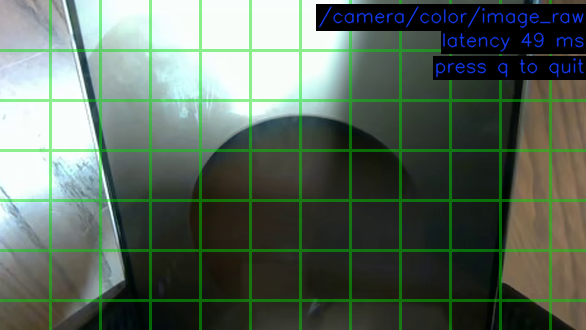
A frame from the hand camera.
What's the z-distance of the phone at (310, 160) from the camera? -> Somewhere near 72mm.
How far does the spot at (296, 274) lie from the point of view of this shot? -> Somewhere near 80mm.
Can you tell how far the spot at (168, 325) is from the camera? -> The camera is 87mm from the spot at (168, 325).
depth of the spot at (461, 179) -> About 71mm from the camera.
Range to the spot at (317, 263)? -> Its depth is about 79mm.
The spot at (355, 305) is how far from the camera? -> About 81mm.
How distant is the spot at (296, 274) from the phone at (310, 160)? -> About 23mm apart.
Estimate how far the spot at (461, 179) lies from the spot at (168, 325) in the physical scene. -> They're about 66mm apart.
